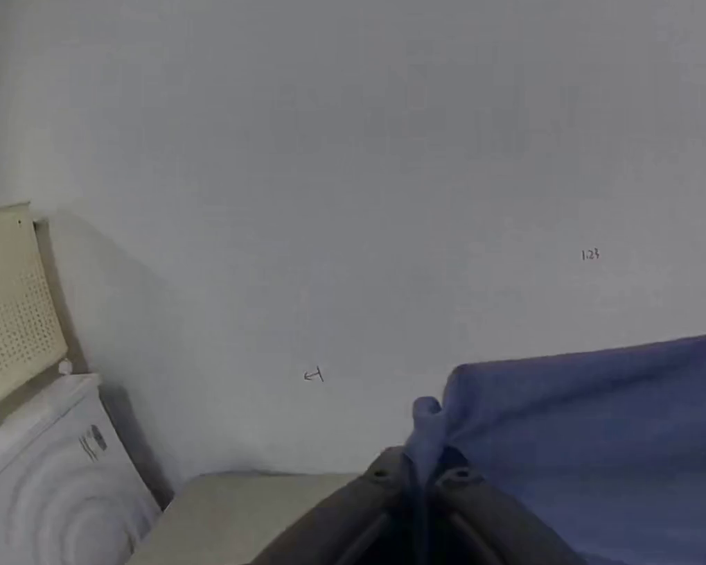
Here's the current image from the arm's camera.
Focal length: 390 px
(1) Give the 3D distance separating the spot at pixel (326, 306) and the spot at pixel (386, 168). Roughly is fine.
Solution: Looks like 31 cm.
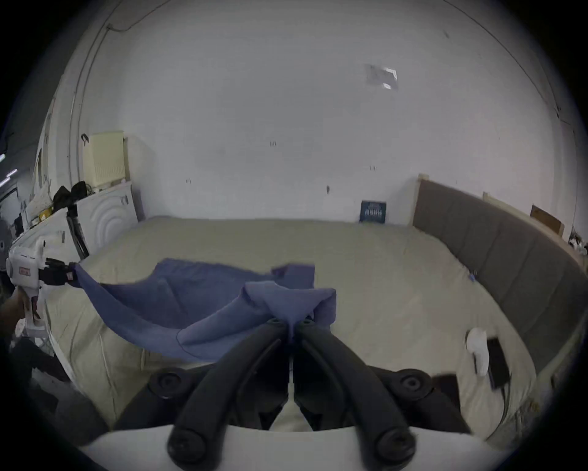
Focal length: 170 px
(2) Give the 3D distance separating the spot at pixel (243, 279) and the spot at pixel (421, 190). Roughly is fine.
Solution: Looks like 108 cm.
